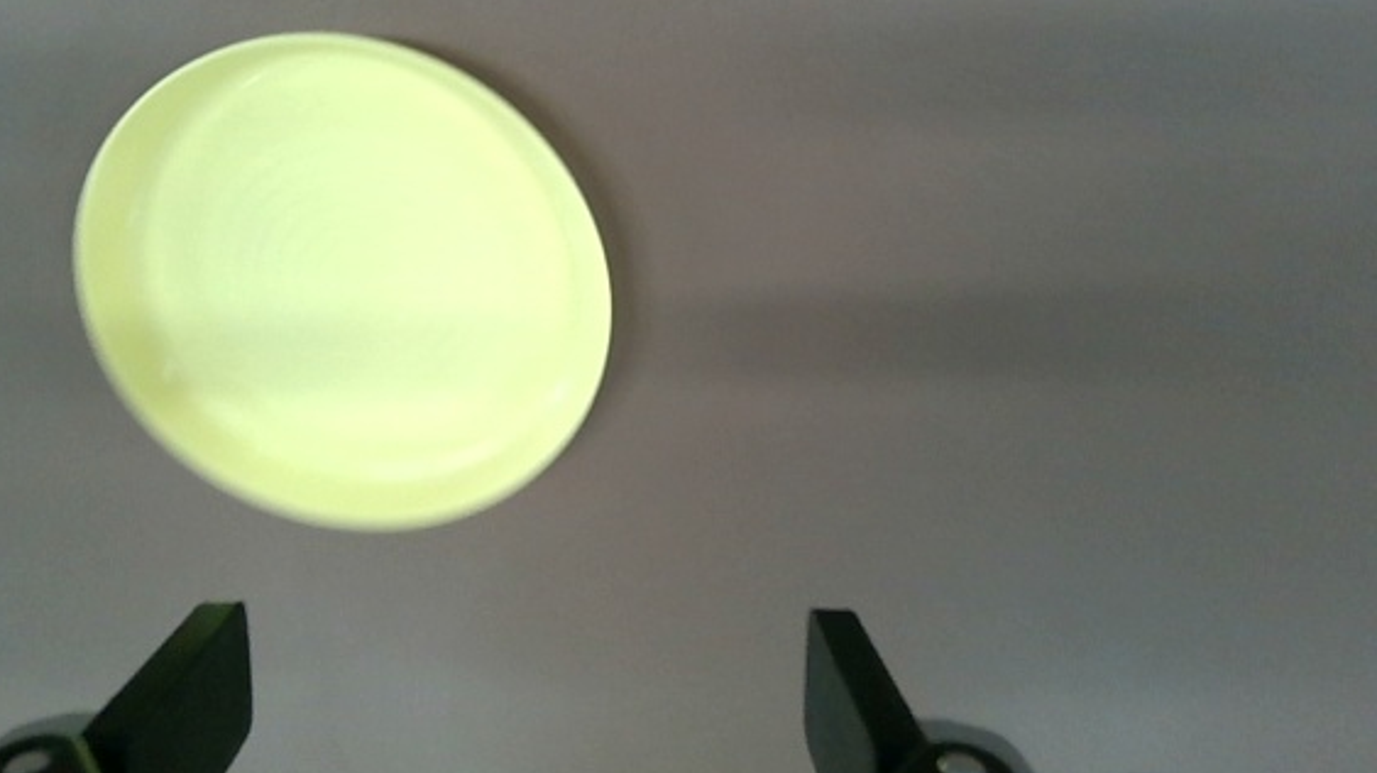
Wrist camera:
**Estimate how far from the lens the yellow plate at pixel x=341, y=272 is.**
It's about 13.3 in away.

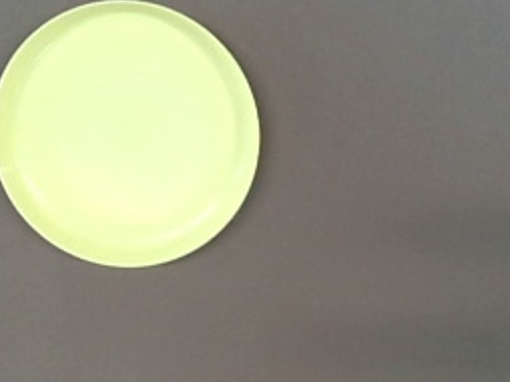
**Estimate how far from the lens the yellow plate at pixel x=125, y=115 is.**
It's about 21.4 in away.

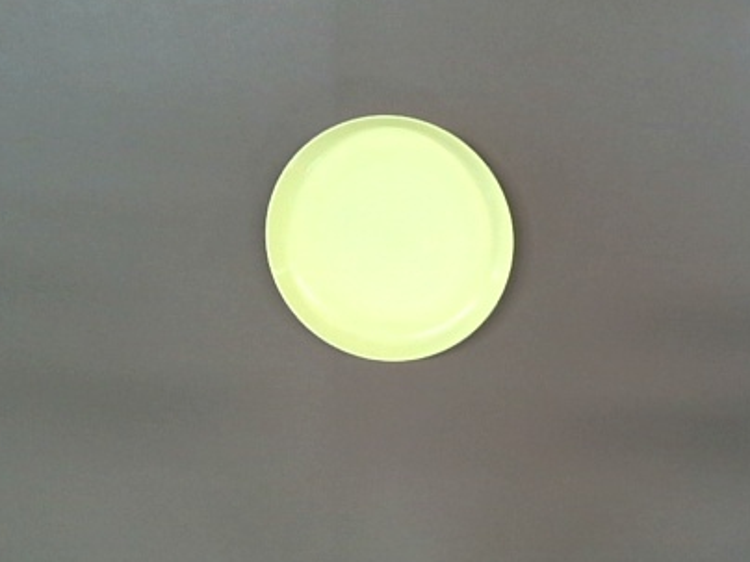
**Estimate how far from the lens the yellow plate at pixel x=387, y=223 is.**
It's about 21.5 in away.

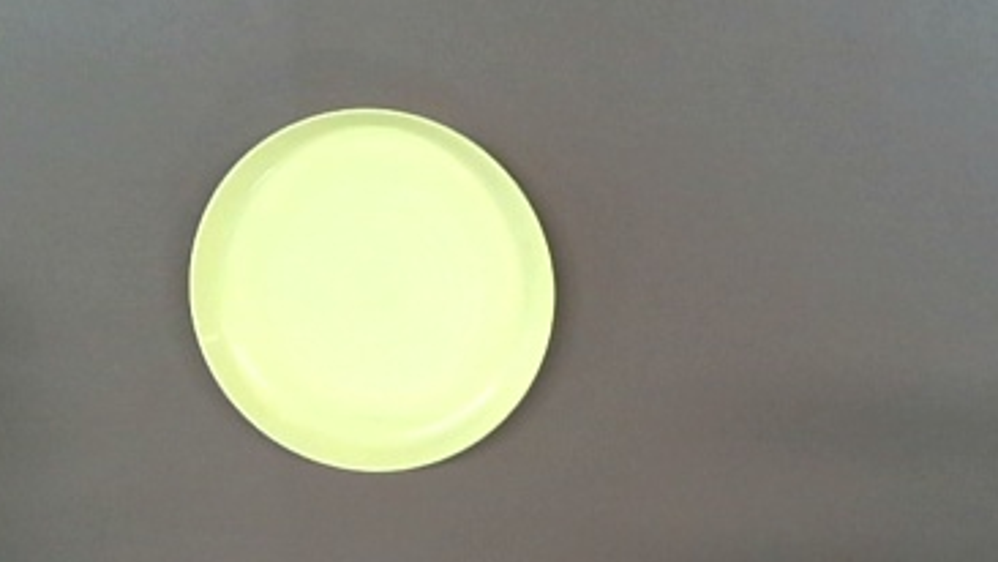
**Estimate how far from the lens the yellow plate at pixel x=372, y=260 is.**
It's about 21.4 in away.

